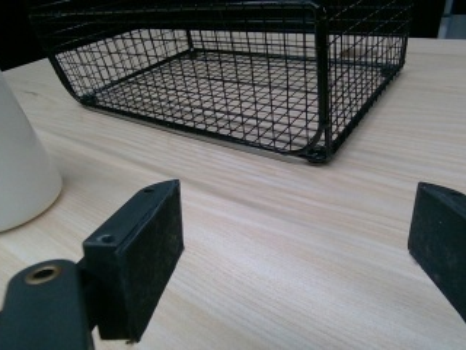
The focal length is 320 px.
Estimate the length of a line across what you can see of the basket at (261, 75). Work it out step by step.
Real size: about 35.8 cm
Edge pixels: (61, 80), (391, 80)
Size in pixels = 391 - 61 = 330 px
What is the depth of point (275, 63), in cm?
42.0
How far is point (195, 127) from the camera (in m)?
0.276
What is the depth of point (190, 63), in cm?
45.7
